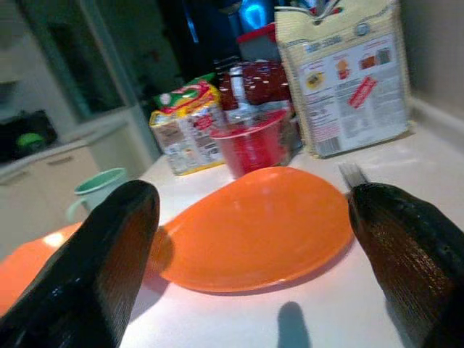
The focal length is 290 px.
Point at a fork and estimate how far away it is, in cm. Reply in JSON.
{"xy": [353, 175], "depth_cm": 36.3}
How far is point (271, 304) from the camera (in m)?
0.232
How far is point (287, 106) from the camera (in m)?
0.481
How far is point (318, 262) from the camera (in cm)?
23.9
